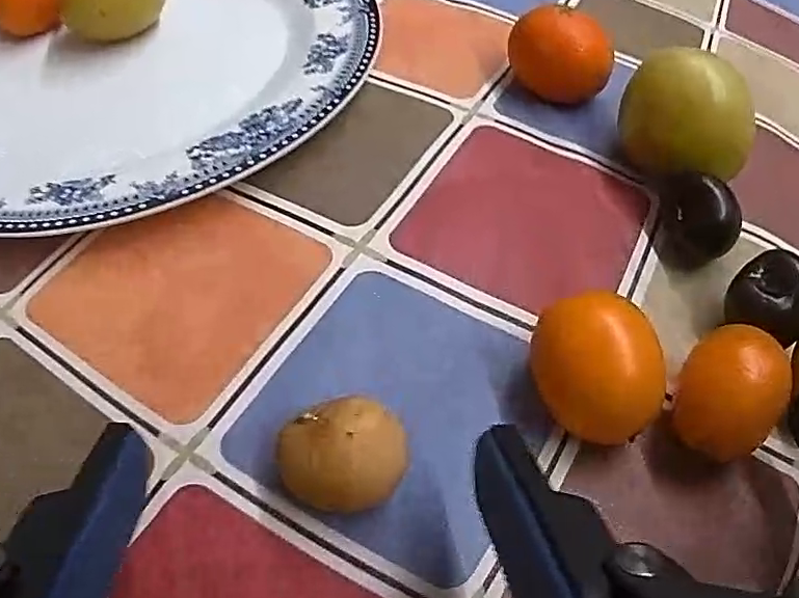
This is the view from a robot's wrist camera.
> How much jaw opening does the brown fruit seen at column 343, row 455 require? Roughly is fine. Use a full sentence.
A gripper closing on the brown fruit seen at column 343, row 455 needs an opening of about 1 in.
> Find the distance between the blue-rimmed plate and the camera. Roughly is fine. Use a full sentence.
The camera depth at the blue-rimmed plate is 9 in.
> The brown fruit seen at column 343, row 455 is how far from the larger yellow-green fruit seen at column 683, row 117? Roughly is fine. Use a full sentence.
Between the larger yellow-green fruit seen at column 683, row 117 and the brown fruit seen at column 343, row 455, the distance is 6 in.
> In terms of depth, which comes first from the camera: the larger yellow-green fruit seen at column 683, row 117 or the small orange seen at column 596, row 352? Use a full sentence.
Comparing the larger yellow-green fruit seen at column 683, row 117 and the small orange seen at column 596, row 352, the smaller distance from the camera belongs to the small orange.
